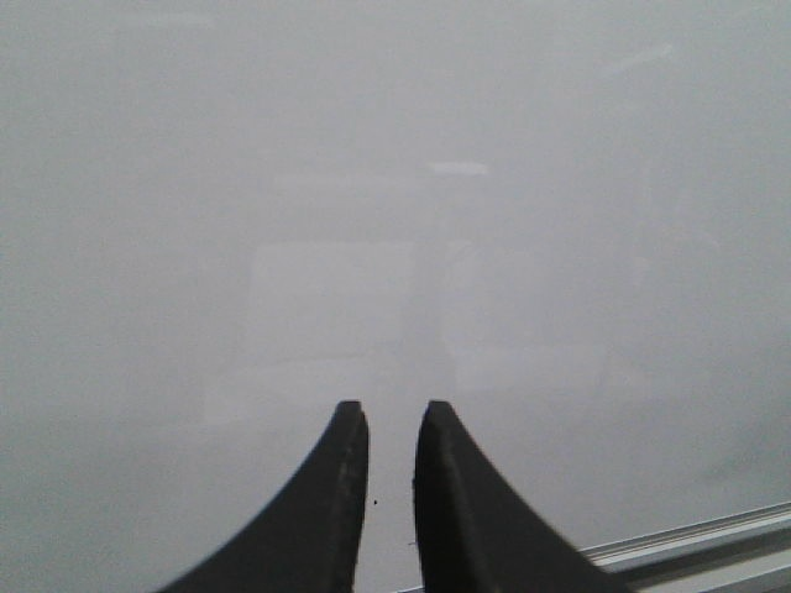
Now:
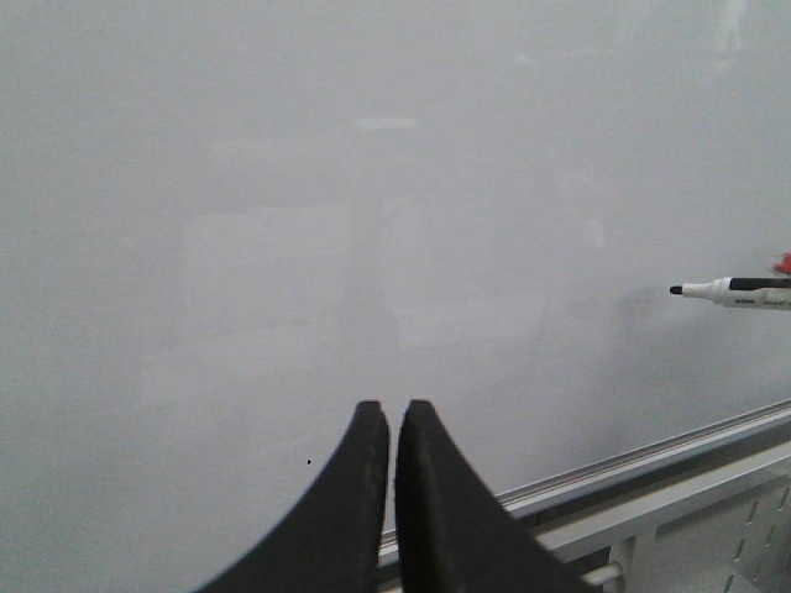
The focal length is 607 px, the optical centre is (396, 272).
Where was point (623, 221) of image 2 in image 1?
[697, 279]
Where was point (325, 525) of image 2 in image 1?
on the gripper
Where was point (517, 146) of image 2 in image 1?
[588, 195]
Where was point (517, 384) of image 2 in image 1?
[573, 440]
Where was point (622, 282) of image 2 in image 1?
[692, 342]
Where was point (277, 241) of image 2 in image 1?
[342, 274]
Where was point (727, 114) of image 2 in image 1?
out of view
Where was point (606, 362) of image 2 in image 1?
[670, 425]
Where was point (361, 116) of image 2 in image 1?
[434, 158]
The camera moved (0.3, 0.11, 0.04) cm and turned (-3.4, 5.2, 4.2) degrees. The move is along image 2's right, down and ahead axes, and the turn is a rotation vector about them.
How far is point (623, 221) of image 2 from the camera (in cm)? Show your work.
Same point in image 1: (697, 279)
Lens distortion: small
Corrected for the turn = (697, 279) rotated by (3.4, -5.2, -4.2) degrees = (630, 224)
Disparity in x = 630 - 623 = 7 px, too small to triangulate
Estimated depth ≈ 32.1 cm
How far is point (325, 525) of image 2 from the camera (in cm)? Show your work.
Same point in image 1: it moves with the camera, so can't triangulate
Estimated depth ≈ 7.3 cm
